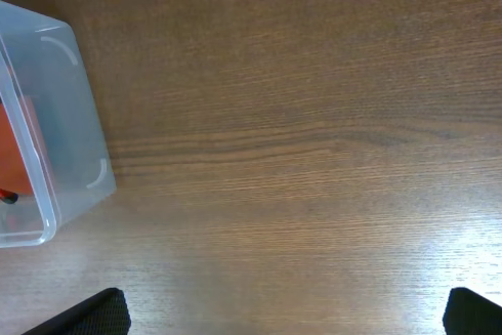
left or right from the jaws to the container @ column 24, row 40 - Left.
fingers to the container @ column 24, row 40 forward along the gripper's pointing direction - 193 mm.
